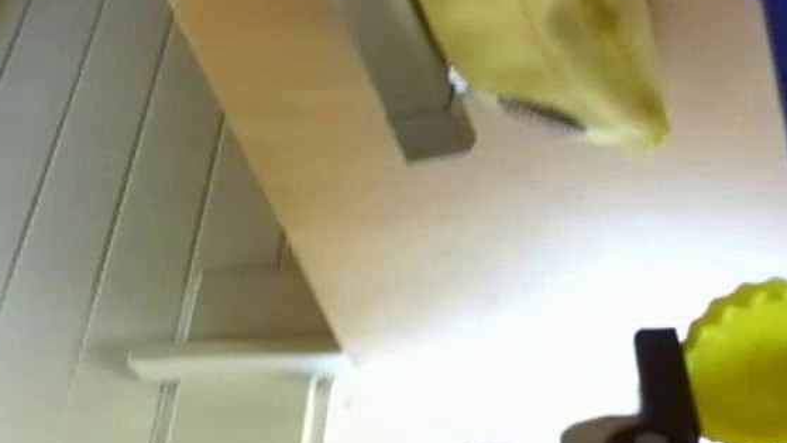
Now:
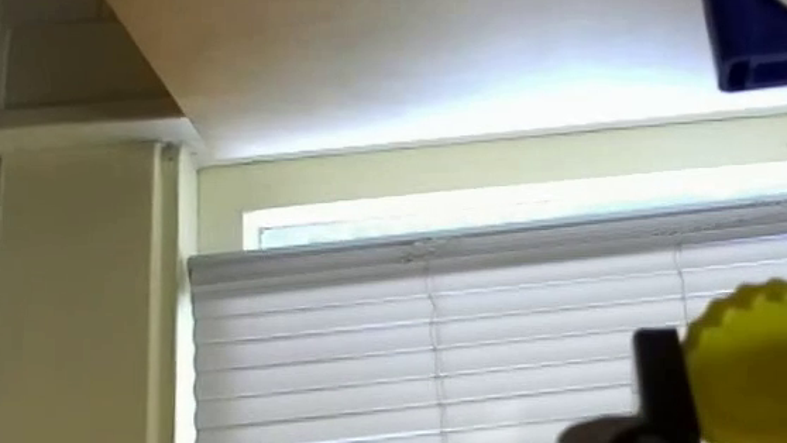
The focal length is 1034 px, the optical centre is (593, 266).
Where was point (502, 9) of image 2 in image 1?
[635, 275]
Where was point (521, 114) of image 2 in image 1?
hidden
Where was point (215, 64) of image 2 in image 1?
[377, 309]
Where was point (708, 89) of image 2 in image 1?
out of view
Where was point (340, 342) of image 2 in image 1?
out of view
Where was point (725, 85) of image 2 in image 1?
out of view
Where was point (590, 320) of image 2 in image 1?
out of view
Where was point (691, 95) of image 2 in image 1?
out of view
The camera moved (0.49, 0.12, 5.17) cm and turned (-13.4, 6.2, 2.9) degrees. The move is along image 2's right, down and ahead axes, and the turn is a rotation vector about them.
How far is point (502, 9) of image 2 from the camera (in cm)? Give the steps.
Same point in image 1: (635, 275)
Lens distortion: small
Corrected for the turn = (635, 275) rotated by (13.4, -6.2, -2.9) degrees = (516, 30)
Disparity in y = 30 - 9 = 21 px
Pixels from centre = 30 - 266 = -236 px
Depth = (focal length * move down - pixels from centre * move ahead) / disparity = (1034 * 0.12 - (-236) * 5.17) / 21 = (124.08 - (-1220.12)) / 21 = 1344.2 / 21 = 64.0 cm
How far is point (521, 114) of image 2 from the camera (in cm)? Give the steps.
Same point in image 1: hidden, so can't triangulate
Depth: about 76.7 cm
